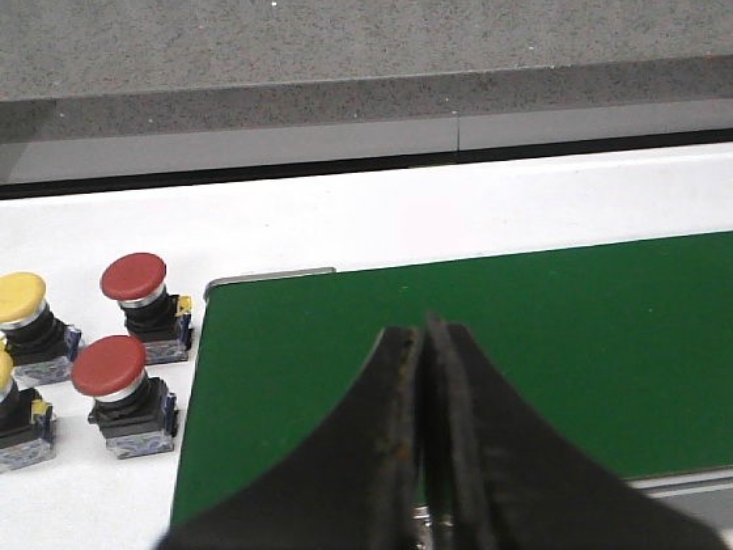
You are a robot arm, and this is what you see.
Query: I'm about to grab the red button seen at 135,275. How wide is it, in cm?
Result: Looks like 3.6 centimeters.
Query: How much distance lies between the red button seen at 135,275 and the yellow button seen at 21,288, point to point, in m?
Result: About 0.065 meters, straight-line.
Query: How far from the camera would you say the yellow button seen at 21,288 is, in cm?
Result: Somewhere near 38.5 centimeters.
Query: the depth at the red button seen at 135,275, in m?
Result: Roughly 0.391 meters.
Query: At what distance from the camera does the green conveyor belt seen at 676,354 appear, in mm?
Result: Roughly 344 millimeters.
